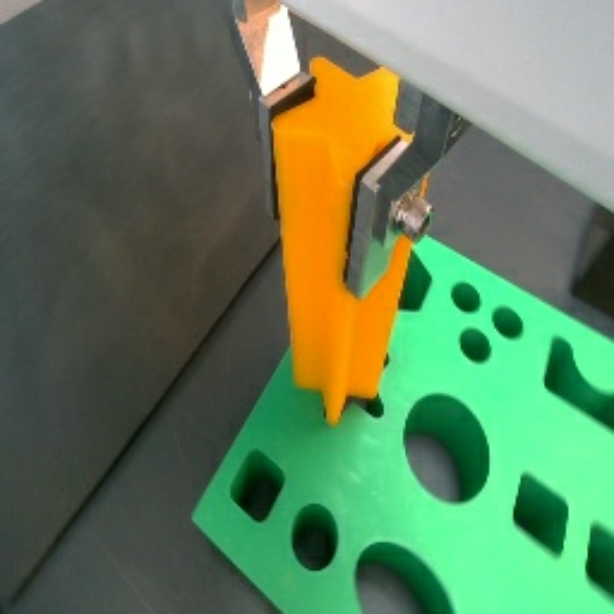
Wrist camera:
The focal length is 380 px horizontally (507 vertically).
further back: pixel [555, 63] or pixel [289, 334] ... pixel [289, 334]
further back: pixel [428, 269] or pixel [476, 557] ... pixel [428, 269]
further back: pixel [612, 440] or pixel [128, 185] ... pixel [128, 185]
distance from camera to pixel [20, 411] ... 0.234 metres
